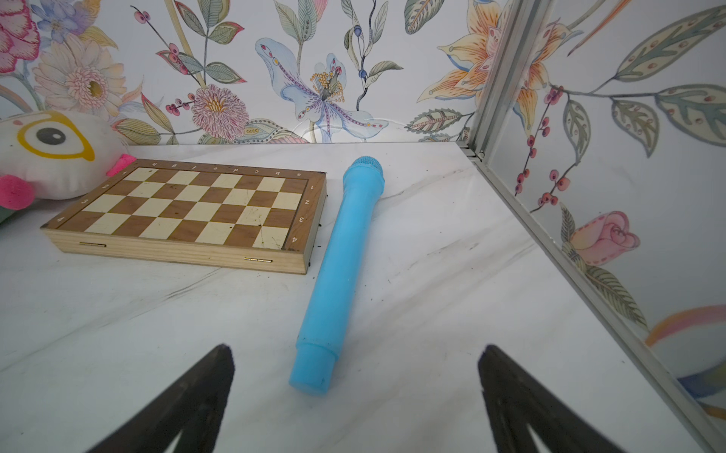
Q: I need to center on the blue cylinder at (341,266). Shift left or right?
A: left
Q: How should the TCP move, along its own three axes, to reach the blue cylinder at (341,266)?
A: 0.012 metres to the left, then 0.034 metres down, then 0.101 metres forward
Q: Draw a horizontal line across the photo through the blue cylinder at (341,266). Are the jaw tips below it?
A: Yes
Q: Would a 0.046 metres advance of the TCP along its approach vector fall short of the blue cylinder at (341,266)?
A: Yes
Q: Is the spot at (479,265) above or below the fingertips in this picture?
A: Above
